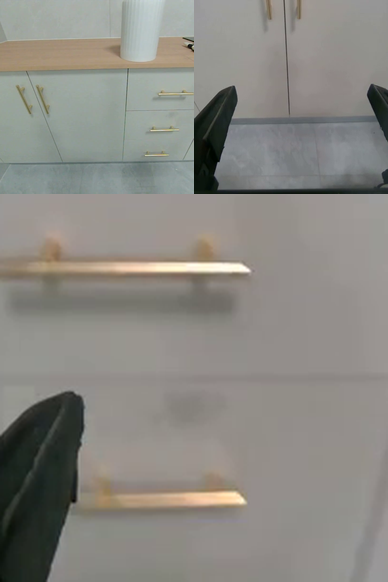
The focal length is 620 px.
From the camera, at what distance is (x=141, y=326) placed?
1.542ft

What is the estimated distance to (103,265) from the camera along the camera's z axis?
0.42 meters

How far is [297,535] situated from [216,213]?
37.4 centimetres

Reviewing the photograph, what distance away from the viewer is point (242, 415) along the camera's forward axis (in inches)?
20.87

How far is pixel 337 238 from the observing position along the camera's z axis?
1.370 ft

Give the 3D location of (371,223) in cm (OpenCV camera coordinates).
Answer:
(11.9, -11.0, 40.9)

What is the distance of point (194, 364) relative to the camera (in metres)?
0.49

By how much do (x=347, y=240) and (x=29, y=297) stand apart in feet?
0.73

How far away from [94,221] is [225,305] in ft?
0.35

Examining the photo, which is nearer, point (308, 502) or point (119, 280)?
point (119, 280)

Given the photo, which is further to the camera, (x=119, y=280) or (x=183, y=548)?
(x=183, y=548)

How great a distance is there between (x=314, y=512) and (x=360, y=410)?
147mm

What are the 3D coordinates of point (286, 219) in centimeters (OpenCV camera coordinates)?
(6.1, -11.0, 40.8)

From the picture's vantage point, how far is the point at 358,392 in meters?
0.51

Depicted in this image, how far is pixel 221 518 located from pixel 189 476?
72 mm

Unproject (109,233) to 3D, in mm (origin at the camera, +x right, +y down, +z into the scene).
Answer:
(-53, -100, 419)

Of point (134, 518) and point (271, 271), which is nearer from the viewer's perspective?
point (271, 271)

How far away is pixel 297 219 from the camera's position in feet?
1.34

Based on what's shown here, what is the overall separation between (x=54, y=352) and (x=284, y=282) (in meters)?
0.18

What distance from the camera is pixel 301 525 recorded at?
638 mm

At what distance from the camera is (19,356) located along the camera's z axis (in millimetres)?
488
